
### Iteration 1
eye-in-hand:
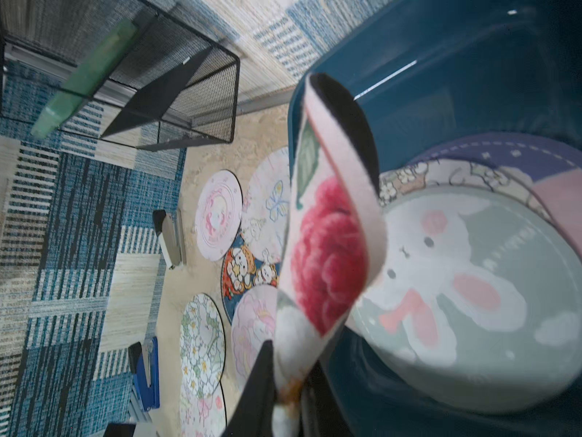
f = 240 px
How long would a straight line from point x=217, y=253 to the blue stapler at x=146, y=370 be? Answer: I get 0.379 m.
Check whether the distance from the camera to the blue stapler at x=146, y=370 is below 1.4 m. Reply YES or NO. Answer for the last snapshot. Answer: YES

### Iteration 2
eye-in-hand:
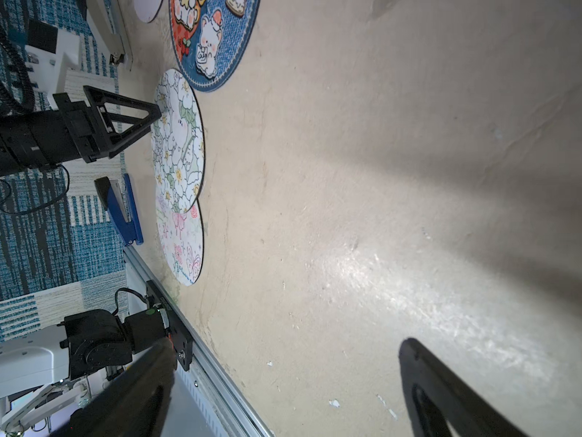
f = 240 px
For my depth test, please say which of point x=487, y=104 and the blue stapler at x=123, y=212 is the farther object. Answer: That's the blue stapler at x=123, y=212.

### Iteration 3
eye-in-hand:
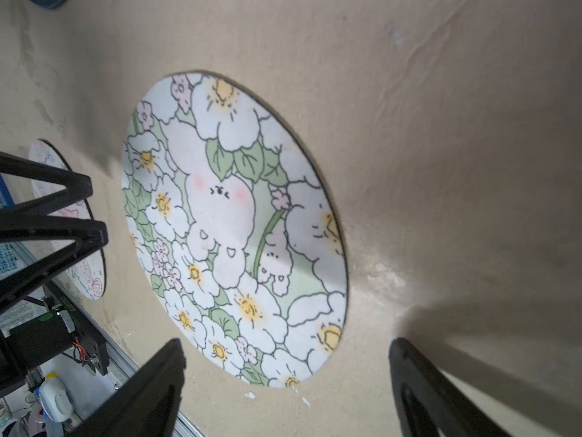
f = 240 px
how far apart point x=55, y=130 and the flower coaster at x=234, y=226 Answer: Close to 0.230 m.
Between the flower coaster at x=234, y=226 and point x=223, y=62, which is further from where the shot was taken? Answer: The flower coaster at x=234, y=226 lies farther out.
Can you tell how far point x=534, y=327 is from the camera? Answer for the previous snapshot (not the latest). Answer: Looks like 0.111 m.
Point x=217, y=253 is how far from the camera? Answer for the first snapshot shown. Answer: About 0.496 m from the camera.

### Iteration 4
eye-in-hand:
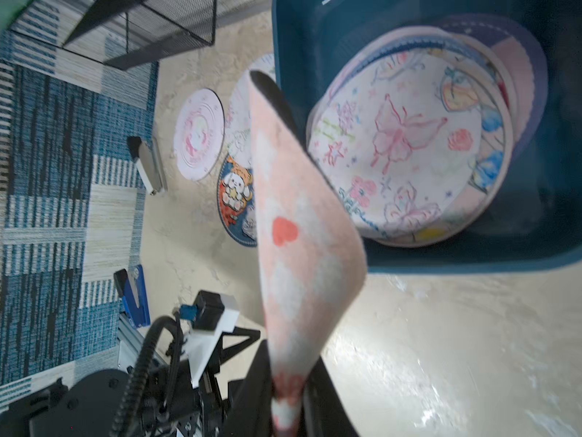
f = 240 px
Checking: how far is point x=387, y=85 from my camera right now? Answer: It's roughly 0.255 m from the lens.
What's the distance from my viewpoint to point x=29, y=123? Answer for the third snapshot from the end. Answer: It's about 0.271 m away.
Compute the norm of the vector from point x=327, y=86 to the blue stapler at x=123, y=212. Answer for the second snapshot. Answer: ~0.538 m
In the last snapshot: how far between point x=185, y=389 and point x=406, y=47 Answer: The distance is about 0.425 m.
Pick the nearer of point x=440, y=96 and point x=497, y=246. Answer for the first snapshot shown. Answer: Going with point x=497, y=246.
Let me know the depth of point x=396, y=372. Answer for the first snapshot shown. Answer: Roughly 0.246 m.
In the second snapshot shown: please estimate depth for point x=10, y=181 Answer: About 0.495 m.
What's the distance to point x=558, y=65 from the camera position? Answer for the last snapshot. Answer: The camera is 0.201 m from point x=558, y=65.
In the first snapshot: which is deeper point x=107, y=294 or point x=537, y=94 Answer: Point x=107, y=294 lies farther out.
